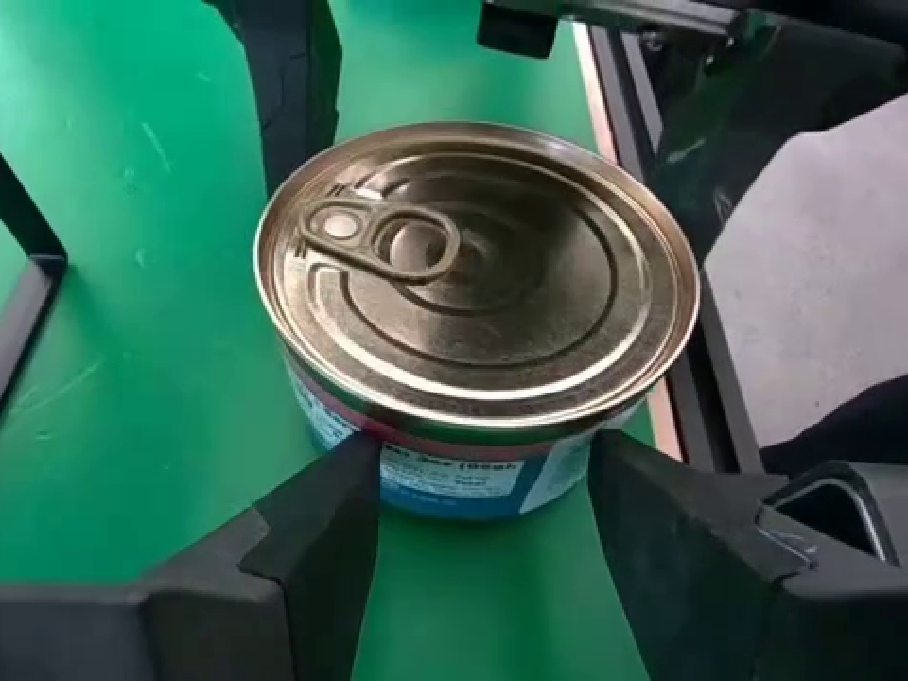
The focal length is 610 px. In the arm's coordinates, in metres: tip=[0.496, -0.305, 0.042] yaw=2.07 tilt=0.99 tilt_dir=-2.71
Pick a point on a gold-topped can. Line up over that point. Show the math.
Gold-topped can: at (479, 301)
Where the gripper would land: (487, 452)
Offset right in the picture ≈ -0.004 m
Offset up in the picture ≈ 0.018 m
Picture right, in the arm's axes = (cos(yaw), sin(yaw)) = (cos(2.07), sin(2.07)) = (-0.479, 0.878)
Picture up, in the arm's axes = (-sin(yaw), cos(yaw)) = (-0.878, -0.479)
Move = offset right * picture right + offset up * picture up = -0.004 * (-0.479, 0.878) + 0.018 * (-0.878, -0.479) = (-0.014, -0.012) m
Target = tip + move = (0.496, -0.305) + (-0.014, -0.012) = (0.482, -0.317) m
Length of the move = sqrt((-0.014)^2 + (-0.012)^2) = 0.018 m
Lined up already (within 0.02 m)? 0.018 < 0.02, so yes
